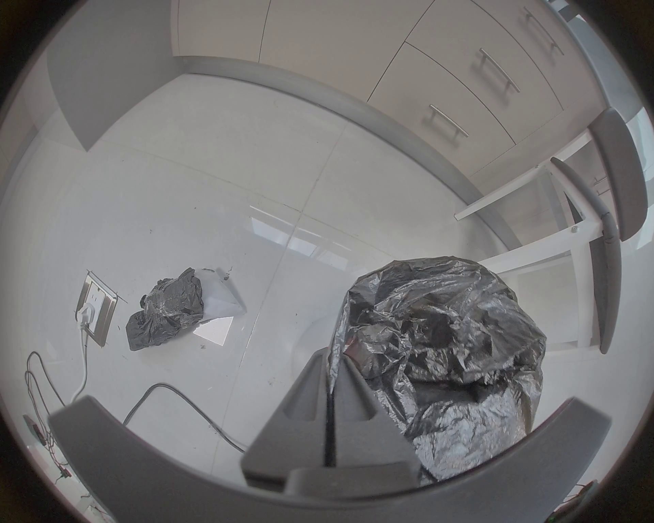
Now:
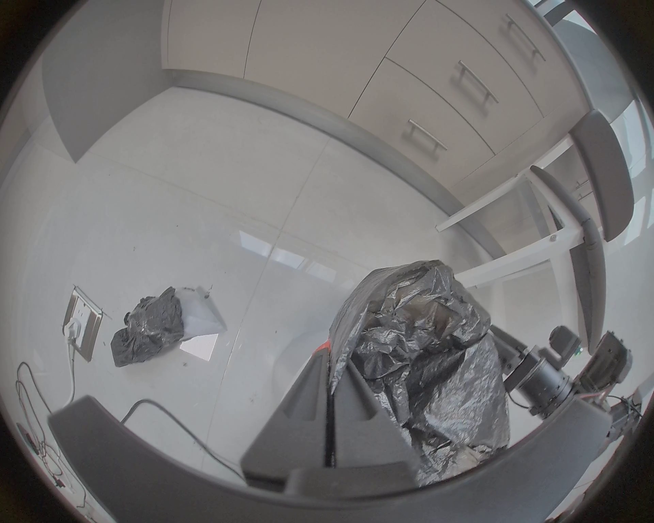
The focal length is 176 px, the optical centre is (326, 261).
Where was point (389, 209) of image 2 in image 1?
[408, 195]
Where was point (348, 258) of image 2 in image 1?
[368, 243]
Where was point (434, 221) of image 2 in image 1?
[453, 209]
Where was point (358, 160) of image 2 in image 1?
[376, 145]
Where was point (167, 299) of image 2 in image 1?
[187, 280]
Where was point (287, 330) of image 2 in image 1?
[307, 313]
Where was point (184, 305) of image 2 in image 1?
[204, 286]
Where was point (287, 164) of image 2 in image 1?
[306, 148]
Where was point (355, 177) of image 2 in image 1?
[374, 162]
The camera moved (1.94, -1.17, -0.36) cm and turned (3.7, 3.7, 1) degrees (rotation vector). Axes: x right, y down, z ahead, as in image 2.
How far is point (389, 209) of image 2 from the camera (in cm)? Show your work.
In image 1: (408, 195)
Lens distortion: too large to triangulate
Depth by eye ≈ 55.1 cm
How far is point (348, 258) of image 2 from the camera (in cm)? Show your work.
In image 1: (368, 243)
Lens distortion: small
Corrected for the turn = (368, 243) rotated by (-3.7, -3.7, -1) degrees = (356, 254)
Shift in x = 356 - 348 = 8 px, too small to triangulate
Depth by eye ≈ 42.5 cm
